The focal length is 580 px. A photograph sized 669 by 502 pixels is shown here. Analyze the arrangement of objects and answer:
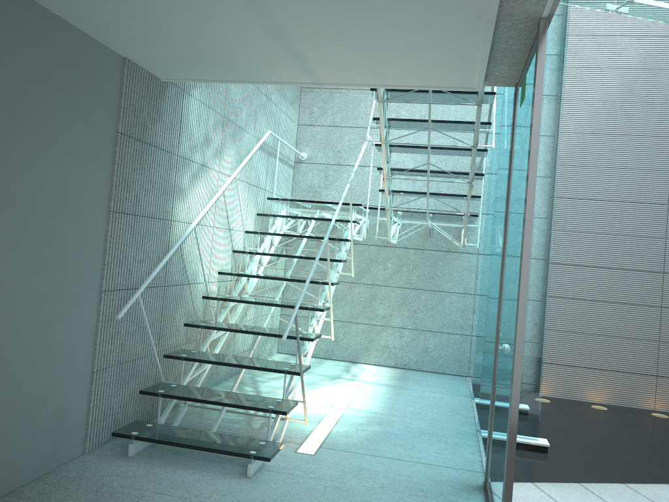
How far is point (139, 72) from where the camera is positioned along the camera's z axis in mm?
3079

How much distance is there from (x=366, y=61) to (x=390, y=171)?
6.50 ft

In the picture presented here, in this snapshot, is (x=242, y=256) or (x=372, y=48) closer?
(x=372, y=48)

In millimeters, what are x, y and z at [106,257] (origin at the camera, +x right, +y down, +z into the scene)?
(-1150, 132, 2916)

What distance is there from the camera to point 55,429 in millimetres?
2650

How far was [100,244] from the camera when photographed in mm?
2884

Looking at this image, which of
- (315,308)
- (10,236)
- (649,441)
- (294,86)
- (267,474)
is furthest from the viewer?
(294,86)

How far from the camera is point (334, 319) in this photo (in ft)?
19.6

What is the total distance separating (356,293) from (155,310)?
2805mm

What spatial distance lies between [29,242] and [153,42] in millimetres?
1054

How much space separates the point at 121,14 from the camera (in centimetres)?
238

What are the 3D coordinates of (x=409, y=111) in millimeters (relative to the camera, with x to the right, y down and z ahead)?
(768, -1226, 5944)

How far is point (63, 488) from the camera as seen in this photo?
247cm

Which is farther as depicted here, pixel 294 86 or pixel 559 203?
pixel 294 86

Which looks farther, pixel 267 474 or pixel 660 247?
pixel 660 247

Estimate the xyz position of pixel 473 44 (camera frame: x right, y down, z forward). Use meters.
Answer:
(0.57, -0.76, 2.37)

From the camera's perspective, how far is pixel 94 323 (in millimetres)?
2882

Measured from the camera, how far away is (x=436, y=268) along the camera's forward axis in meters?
5.81

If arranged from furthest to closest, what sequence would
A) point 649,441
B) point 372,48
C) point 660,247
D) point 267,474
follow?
point 660,247 > point 649,441 > point 267,474 > point 372,48

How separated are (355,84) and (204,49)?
0.81 meters

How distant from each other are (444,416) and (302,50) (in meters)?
2.81

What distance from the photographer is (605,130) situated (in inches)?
213

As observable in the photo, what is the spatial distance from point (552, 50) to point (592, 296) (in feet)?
8.23
